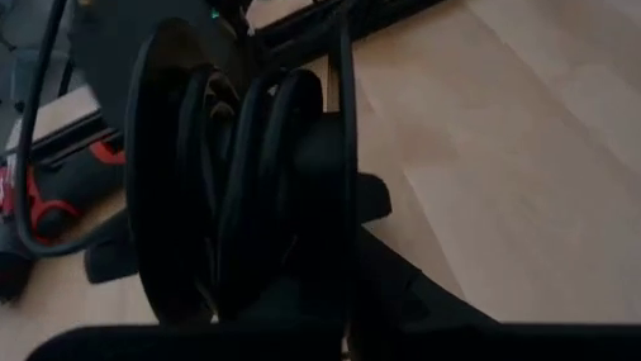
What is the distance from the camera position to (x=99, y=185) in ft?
1.348

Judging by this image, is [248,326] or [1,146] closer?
[248,326]

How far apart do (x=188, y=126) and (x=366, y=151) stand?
0.269 meters

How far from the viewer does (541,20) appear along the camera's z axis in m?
0.368

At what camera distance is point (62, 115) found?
1.834ft

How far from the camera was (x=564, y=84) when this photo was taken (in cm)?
32.4

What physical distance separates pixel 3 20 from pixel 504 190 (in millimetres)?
2859

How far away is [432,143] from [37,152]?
1.547 feet

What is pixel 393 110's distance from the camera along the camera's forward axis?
1.207 ft

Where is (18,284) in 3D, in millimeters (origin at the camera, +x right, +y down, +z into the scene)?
(-298, 102, 391)

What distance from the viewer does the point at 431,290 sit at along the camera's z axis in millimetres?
69

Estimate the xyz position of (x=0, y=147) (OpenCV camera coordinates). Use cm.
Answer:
(-172.7, -17.7, 211.4)

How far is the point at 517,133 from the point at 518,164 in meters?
0.028

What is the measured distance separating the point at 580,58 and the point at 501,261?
0.187 meters

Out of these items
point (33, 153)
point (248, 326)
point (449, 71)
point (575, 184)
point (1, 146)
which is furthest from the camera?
point (1, 146)

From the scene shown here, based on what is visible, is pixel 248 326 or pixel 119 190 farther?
pixel 119 190

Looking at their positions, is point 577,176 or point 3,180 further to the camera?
point 3,180

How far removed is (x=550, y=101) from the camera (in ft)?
1.049

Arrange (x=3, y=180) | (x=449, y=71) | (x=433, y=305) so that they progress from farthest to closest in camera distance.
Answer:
1. (x=3, y=180)
2. (x=449, y=71)
3. (x=433, y=305)

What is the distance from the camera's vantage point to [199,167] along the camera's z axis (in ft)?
0.308

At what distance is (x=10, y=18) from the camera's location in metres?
2.659

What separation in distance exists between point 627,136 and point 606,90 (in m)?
0.044

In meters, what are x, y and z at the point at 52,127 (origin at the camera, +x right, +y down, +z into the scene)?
(-0.372, -0.074, 0.548)
